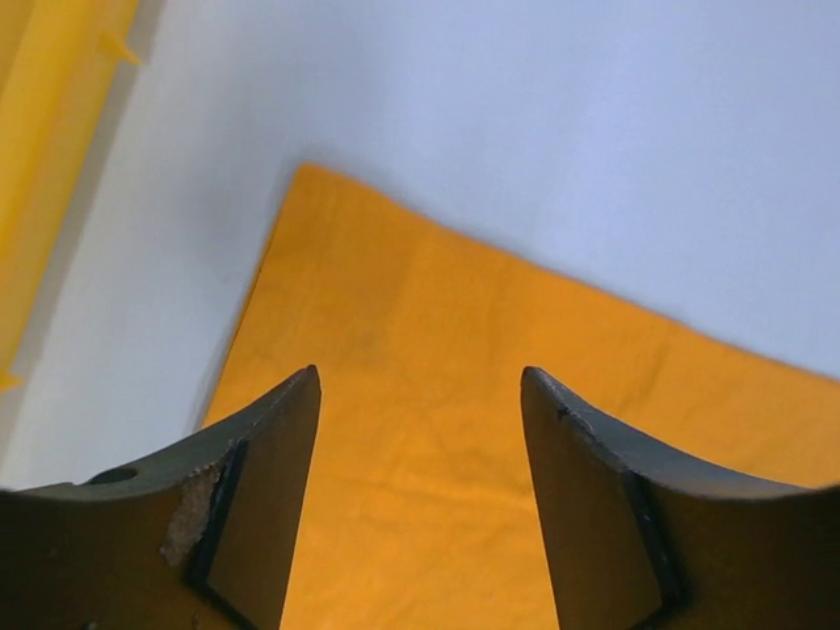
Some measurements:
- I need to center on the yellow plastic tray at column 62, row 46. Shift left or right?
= left
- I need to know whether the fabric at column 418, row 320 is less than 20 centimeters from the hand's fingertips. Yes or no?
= yes
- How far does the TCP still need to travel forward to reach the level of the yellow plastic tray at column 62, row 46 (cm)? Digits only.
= 6.5
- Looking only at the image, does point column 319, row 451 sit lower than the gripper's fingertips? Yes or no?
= yes
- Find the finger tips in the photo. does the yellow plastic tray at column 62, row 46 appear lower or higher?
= higher
